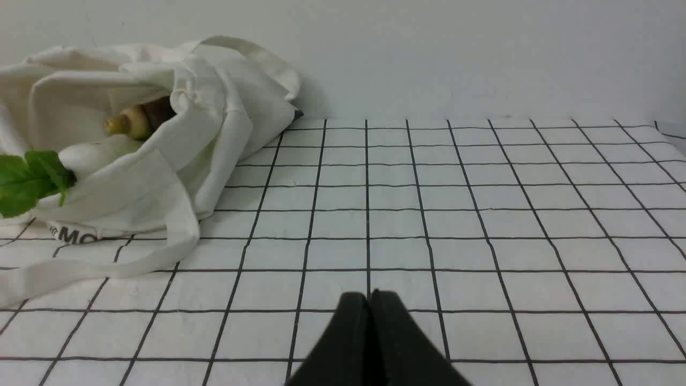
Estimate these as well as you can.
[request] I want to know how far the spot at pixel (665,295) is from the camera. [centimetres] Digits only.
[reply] 33.5
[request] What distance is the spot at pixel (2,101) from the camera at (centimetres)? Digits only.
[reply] 41.7
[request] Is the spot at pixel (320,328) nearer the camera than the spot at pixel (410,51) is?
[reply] yes
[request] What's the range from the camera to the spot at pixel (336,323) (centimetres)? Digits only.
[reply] 9.8
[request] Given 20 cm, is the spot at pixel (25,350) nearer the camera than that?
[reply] no
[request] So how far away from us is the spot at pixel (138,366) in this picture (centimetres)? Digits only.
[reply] 30.1
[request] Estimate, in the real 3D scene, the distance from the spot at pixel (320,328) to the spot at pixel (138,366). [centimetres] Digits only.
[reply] 11.4
